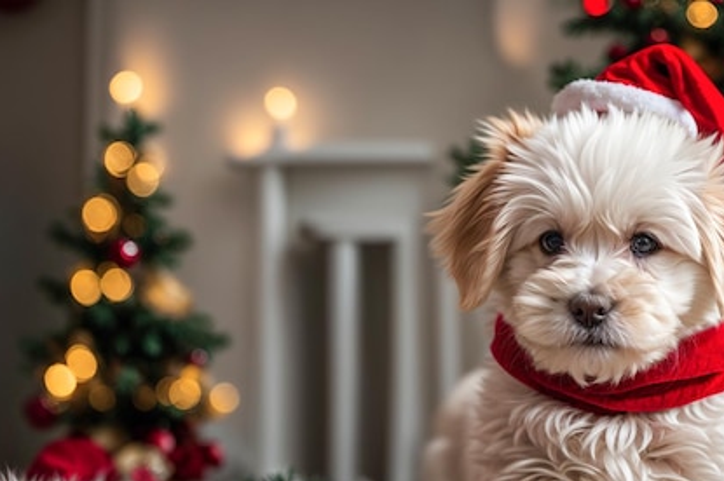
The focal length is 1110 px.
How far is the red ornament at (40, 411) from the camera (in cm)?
248.6
